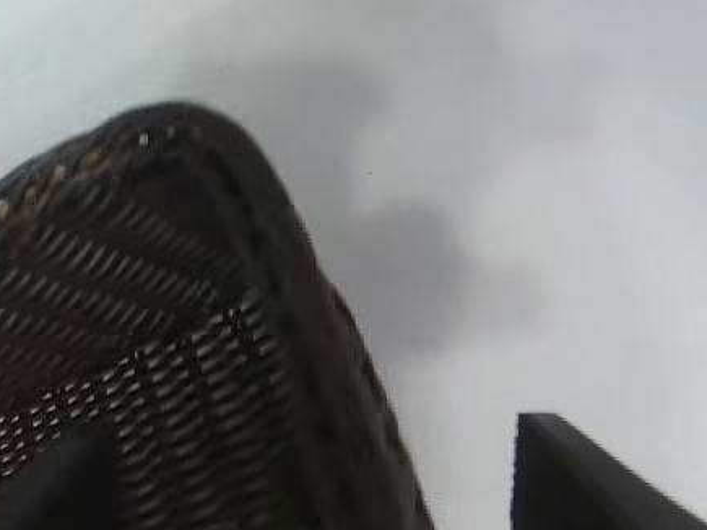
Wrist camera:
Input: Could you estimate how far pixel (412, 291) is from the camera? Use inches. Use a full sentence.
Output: Pixel (412, 291) lies at roughly 14.2 inches from the camera.
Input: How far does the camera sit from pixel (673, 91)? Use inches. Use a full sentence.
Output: The depth of pixel (673, 91) is 13.5 inches.
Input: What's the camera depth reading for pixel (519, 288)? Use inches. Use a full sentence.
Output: The camera is separated from pixel (519, 288) by 13.6 inches.
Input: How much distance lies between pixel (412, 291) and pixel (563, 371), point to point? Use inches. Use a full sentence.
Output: The straight-line distance between pixel (412, 291) and pixel (563, 371) is 2.8 inches.
